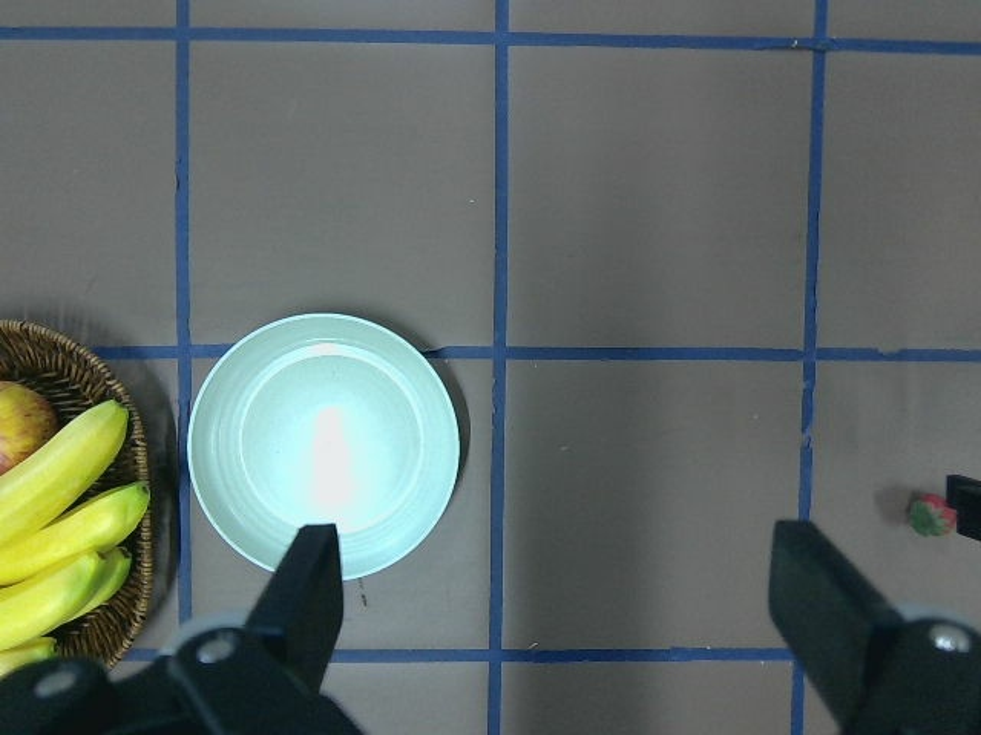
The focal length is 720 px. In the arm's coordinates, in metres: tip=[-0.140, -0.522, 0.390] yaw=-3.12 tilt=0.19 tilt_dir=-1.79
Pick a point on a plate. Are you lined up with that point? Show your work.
Plate: pixel (325, 420)
Where the gripper would land: (507, 407)
Gap right in the picture ≈ -0.136 m
Gap up in the picture ≈ -0.006 m
Picture right, in the arm's axes = (cos(yaw), sin(yaw)) = (cos(-3.12), sin(-3.12)) = (-1.000, -0.022)
Picture up, in the arm's axes = (-sin(yaw), cos(yaw)) = (0.022, -1.000)
Move = gap right * picture right + gap up * picture up = -0.136 * (-1.000, -0.022) + (-0.006) * (0.022, -1.000) = (0.136, 0.009) m
New position = tip + move = (-0.140, -0.522) + (0.136, 0.009) = (-0.004, -0.513) m
Length of the move = sqrt(0.136^2 + 0.009^2) = 0.136 m
Lined up (within 0.02 m)? 0.136 >= 0.02, so no
